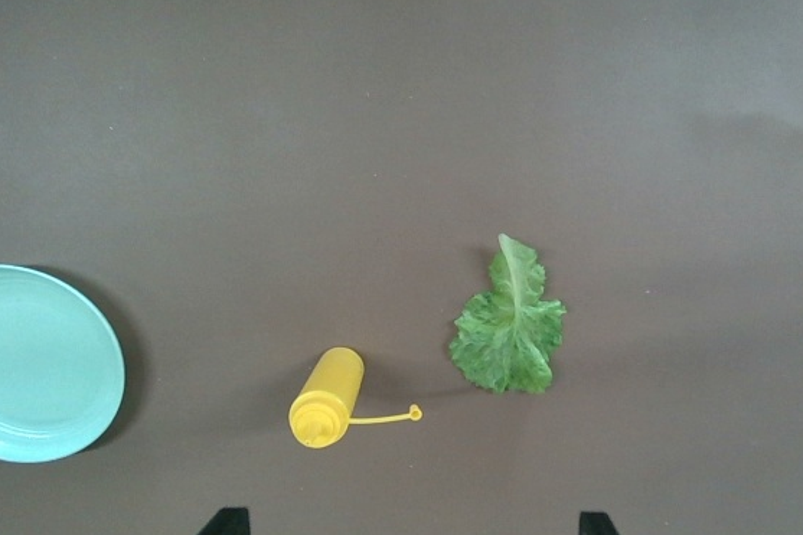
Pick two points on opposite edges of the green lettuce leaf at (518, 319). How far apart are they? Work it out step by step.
Real span ≈ 13.8 cm
Edge pixels: (485, 387), (544, 269)
Span in the image = √((544 - 485)² + (387 - 269)²) = 132 px
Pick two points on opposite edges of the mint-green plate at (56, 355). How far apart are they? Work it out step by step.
Real span ≈ 18.1 cm
Edge pixels: (58, 280), (58, 457)
Span in the image = 457 - 280 = 177 px
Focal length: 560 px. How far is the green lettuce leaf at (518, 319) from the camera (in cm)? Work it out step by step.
Distance from the camera = focal length × real span / span in the image = 560 × 13.8 / 132 = 58.5 cm
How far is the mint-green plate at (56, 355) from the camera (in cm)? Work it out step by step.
Distance from the camera = focal length × real span / span in the image = 560 × 18.1 / 177 = 57.3 cm
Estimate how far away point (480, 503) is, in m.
0.631
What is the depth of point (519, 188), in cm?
55.3
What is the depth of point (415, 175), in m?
0.543
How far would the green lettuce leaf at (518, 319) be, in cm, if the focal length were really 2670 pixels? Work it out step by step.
Distance from the camera = focal length × real span / span in the image = 2670 × 13.8 / 132 = 279.1 cm
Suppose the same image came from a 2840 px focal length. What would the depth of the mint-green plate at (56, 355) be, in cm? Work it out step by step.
Distance from the camera = focal length × real span / span in the image = 2840 × 18.1 / 177 = 290.4 cm
